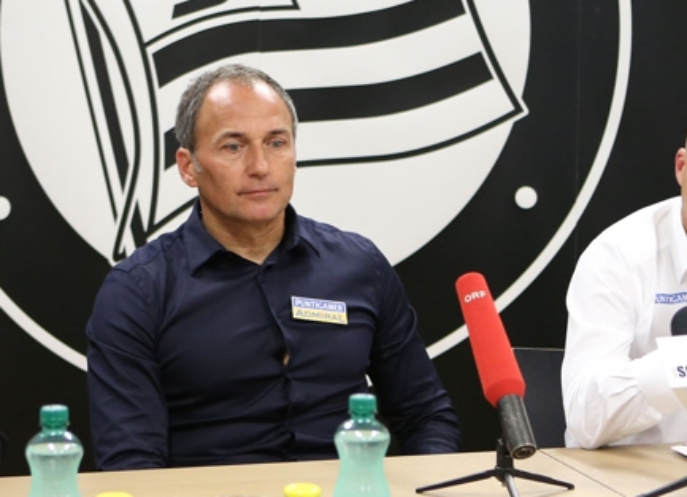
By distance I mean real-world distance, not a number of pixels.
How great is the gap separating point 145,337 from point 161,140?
116cm

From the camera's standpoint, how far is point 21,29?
151 inches

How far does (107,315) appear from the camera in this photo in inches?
112

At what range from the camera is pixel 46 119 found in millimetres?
3871

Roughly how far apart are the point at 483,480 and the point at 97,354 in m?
0.83

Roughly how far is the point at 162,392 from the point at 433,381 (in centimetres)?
56

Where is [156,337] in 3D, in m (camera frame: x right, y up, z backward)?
(-0.36, -0.17, -2.86)

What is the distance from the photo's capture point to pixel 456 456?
103 inches

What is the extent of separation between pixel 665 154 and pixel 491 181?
493 millimetres

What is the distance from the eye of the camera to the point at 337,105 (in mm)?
3897

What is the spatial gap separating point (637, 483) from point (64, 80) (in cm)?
208

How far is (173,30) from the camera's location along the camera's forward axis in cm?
386

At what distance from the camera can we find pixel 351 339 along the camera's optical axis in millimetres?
2945

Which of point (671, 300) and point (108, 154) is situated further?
point (108, 154)

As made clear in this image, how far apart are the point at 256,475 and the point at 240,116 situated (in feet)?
2.54

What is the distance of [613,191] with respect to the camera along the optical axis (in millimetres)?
3953

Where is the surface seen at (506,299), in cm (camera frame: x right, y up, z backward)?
(45, -14, -397)

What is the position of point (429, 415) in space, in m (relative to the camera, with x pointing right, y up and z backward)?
(0.18, -0.34, -3.00)

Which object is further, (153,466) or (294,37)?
(294,37)

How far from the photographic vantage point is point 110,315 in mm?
2830
